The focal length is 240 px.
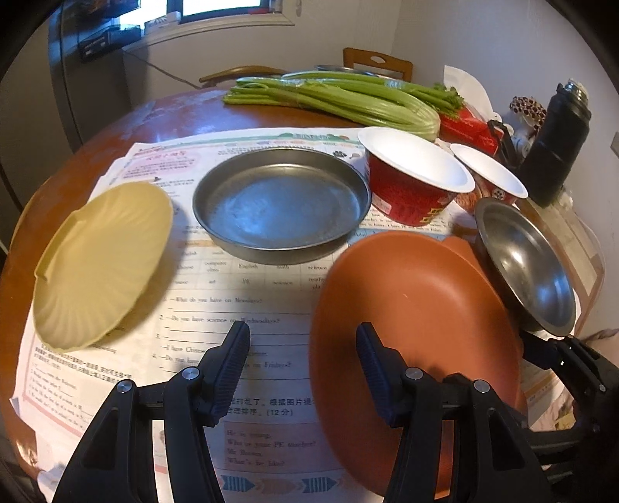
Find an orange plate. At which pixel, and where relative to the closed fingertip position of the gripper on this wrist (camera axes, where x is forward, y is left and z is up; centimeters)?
(418, 321), offset (0.4, -7.0, -0.1)

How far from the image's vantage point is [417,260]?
146mm

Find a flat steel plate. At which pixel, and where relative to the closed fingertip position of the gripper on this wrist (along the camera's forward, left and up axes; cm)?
(281, 201), offset (6.3, 2.0, 8.7)

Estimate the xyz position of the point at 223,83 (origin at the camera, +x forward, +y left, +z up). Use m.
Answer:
(0.962, 0.442, 0.978)

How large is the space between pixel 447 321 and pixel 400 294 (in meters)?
0.039

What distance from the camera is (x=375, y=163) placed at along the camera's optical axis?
0.534 feet

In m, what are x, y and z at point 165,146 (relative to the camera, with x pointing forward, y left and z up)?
(0.261, 0.195, 0.165)

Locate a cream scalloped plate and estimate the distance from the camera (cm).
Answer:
(101, 267), 13.5 cm

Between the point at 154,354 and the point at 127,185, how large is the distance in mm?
151

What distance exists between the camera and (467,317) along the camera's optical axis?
0.132 metres

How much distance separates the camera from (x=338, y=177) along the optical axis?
0.703 ft

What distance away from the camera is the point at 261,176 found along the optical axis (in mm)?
214

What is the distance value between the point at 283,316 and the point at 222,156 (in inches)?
7.92

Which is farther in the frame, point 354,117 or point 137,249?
point 354,117

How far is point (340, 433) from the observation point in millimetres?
85

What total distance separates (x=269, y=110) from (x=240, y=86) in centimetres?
10.8

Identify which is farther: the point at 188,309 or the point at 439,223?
the point at 439,223

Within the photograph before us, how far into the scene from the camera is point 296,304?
0.458 feet

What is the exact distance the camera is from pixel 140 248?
0.144 m

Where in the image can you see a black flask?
[557, 143]

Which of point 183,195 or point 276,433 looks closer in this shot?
point 276,433

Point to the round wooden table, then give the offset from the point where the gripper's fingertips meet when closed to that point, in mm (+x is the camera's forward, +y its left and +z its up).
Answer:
[163,116], offset (222, 290, 337)
